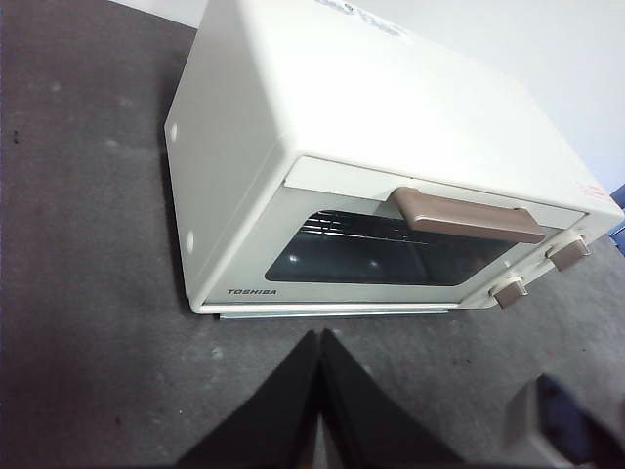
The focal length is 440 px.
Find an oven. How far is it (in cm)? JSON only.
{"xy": [322, 128], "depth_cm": 24.3}
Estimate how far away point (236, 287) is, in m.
0.334
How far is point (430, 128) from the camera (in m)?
0.313
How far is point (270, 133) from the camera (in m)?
0.241
